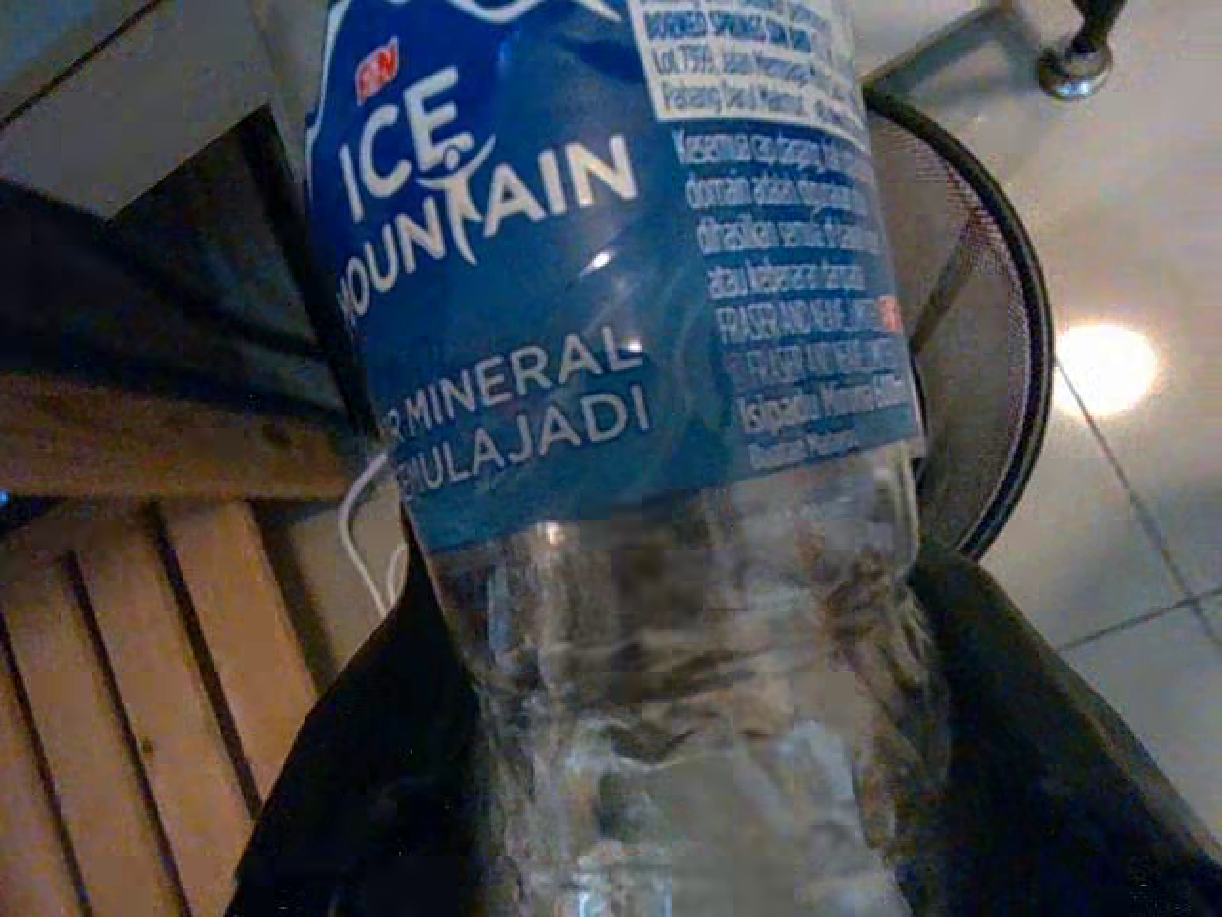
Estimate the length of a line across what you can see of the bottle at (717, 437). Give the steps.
Physical size ≈ 4.5 cm
Opposite edges: (403, 494), (913, 403)
Size in pixels = √((913 - 403)² + (494 - 403)²) = 518 px
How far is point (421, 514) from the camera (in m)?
0.066
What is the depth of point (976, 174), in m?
0.310
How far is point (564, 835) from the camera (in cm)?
6.3
